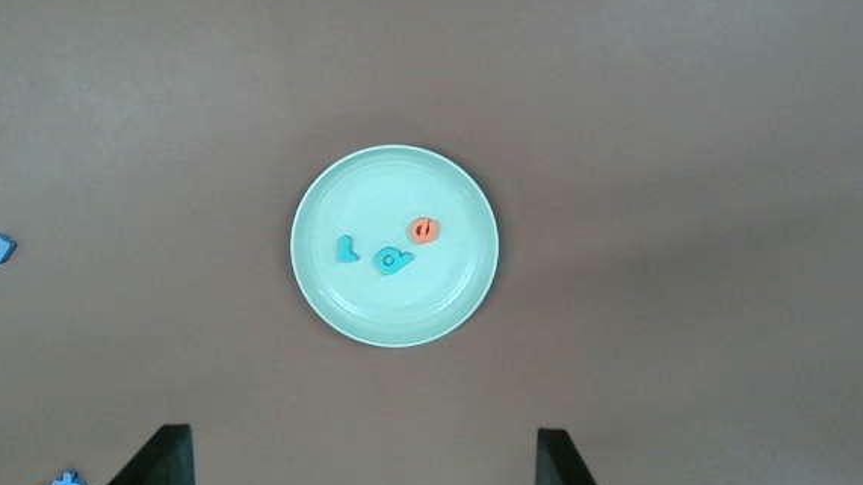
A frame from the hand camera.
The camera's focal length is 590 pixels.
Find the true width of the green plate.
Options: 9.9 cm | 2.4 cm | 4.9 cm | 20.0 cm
20.0 cm
